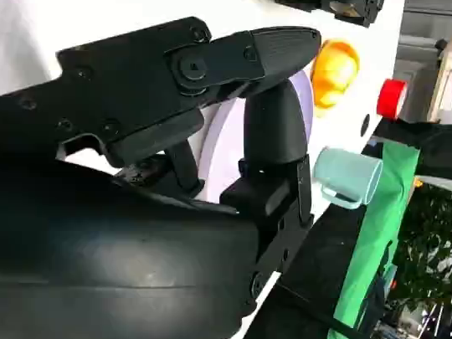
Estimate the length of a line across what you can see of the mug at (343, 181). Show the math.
Actual size ≈ 9.2 cm
Edges: (338, 205), (351, 153)
Apparent size = √((351 − 338)² + (205 − 153)²) = 54 px
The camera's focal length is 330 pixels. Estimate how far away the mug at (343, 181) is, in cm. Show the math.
Distance = focal length × actual size ÷ apparent size = 330 × 9.2 ÷ 54 = 56.2 cm
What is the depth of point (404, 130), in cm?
141.0
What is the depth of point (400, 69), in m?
1.693
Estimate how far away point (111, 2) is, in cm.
17.1
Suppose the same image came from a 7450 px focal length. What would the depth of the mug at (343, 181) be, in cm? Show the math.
Distance = focal length × actual size ÷ apparent size = 7450 × 9.2 ÷ 54 = 1269.3 cm
